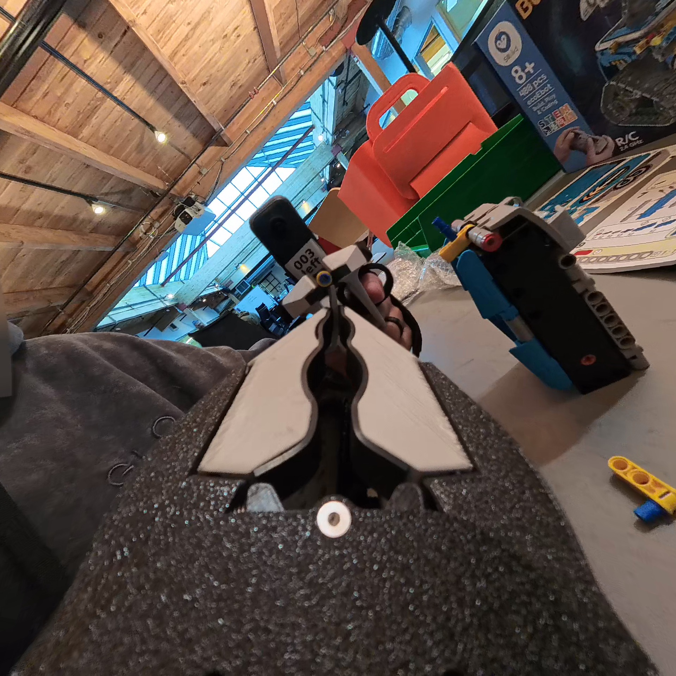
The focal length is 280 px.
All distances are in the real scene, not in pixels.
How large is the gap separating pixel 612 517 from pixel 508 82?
505 millimetres

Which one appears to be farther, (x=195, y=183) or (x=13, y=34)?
(x=195, y=183)

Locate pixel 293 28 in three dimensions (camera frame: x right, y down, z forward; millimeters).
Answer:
(-627, -4324, 3961)

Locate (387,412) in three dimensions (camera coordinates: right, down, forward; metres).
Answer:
(0.013, 0.020, 0.078)

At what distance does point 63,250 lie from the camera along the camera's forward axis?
393.1cm

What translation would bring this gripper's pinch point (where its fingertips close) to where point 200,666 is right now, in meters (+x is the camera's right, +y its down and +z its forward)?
(-0.017, 0.058, -0.115)

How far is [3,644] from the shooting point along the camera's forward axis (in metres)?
0.161

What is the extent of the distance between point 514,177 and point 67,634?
0.599m

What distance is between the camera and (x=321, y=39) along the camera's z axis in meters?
4.306

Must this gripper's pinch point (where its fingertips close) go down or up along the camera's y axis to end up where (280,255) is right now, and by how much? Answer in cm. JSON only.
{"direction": "up", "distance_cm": 6.5}

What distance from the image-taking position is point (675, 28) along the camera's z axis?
24.5cm

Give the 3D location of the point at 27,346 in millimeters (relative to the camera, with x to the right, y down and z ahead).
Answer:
(-341, 9, 312)

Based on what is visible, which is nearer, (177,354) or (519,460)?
(519,460)

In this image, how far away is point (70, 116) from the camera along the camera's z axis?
2.755m

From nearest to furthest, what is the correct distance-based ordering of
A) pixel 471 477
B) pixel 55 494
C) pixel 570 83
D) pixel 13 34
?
pixel 471 477
pixel 55 494
pixel 570 83
pixel 13 34

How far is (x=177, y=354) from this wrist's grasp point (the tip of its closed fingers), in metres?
0.328

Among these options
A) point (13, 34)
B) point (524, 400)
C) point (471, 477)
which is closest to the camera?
point (471, 477)

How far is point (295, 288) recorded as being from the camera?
172 millimetres

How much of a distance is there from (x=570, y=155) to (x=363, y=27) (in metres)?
2.847

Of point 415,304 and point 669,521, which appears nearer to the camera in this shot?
point 669,521

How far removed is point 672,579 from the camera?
0.314 ft

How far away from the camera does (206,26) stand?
3.079 metres

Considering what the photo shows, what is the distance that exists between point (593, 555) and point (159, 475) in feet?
0.525

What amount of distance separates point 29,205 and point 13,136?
2.950 feet

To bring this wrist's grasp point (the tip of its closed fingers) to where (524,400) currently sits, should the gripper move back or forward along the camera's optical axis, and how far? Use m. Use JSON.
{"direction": "forward", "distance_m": 0.036}

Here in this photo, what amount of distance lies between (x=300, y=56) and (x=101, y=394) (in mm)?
5882

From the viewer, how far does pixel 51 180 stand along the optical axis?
10.219 ft
